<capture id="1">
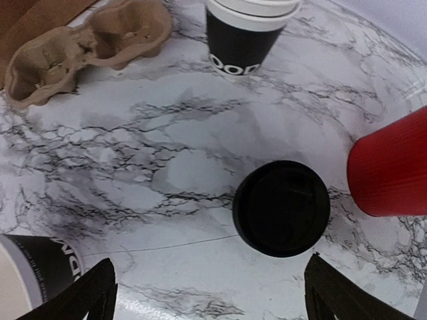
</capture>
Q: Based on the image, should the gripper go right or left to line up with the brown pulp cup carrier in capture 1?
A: left
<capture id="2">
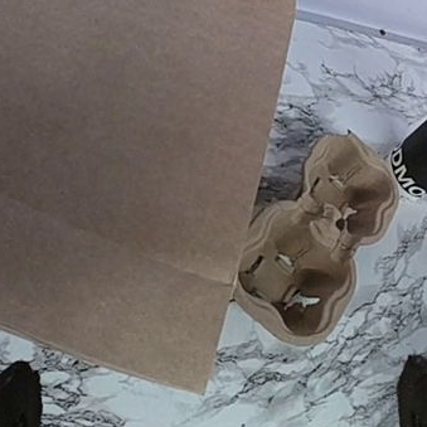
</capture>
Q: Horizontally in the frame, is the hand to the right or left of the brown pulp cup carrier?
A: left
